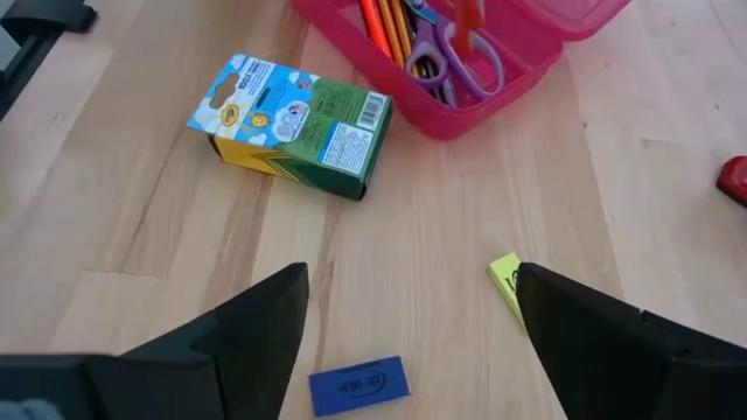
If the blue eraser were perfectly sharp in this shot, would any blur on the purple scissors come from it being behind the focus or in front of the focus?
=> Behind the focus.
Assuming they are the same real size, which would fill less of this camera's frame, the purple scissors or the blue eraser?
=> The purple scissors.
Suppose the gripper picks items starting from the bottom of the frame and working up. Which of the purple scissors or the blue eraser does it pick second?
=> The purple scissors.
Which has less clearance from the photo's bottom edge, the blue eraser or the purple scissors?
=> The blue eraser.
